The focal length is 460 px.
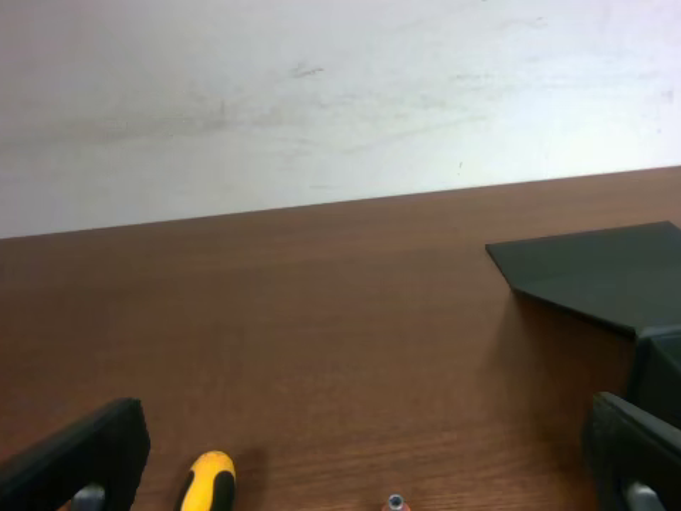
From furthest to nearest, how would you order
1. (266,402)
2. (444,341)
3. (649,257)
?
(649,257) → (444,341) → (266,402)

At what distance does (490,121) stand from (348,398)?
0.426m

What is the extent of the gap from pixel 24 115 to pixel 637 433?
69.4 cm

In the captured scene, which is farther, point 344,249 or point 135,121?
point 135,121

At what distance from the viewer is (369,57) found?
0.551 meters

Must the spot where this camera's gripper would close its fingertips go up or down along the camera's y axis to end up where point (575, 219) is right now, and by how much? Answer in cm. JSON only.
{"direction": "up", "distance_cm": 7.6}

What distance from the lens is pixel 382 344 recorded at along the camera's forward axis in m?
0.371

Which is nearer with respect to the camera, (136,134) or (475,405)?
(475,405)

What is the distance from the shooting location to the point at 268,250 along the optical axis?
53.5 cm

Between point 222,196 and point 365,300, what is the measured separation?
0.994 ft

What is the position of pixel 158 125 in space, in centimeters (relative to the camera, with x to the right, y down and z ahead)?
(-22.6, -16.2, 58.7)

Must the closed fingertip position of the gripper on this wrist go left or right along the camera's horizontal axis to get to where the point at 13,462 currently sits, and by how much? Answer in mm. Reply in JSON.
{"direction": "left", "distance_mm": 52}

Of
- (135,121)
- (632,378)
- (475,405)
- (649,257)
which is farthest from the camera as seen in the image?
(135,121)

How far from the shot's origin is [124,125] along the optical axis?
23.07 inches

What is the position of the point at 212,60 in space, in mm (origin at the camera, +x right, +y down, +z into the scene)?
(-151, -230, 551)

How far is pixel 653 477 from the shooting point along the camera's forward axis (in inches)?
2.77

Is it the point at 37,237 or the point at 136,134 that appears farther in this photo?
the point at 37,237

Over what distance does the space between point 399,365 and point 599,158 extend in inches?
18.37

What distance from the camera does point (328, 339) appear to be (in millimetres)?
383

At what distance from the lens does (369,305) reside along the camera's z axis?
1.374ft

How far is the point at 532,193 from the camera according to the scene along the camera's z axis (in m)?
0.593

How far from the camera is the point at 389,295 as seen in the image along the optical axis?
0.429m

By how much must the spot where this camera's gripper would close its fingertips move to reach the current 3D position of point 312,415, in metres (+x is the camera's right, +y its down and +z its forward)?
(-0.023, 0.075, 0.221)

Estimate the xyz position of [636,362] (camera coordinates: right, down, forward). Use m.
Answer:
(0.161, 0.058, 0.240)

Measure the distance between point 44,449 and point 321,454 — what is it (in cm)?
23.7

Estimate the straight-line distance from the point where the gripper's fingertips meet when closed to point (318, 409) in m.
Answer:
0.237

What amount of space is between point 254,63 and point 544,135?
38.2 cm
